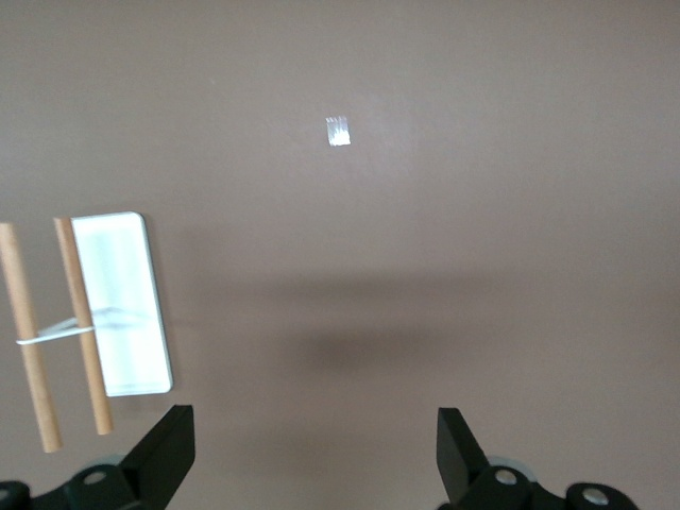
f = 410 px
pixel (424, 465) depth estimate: 547 mm
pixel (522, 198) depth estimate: 487 mm
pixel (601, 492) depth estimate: 94 mm
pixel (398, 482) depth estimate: 553 mm
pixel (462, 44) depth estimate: 464 mm
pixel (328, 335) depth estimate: 527 mm
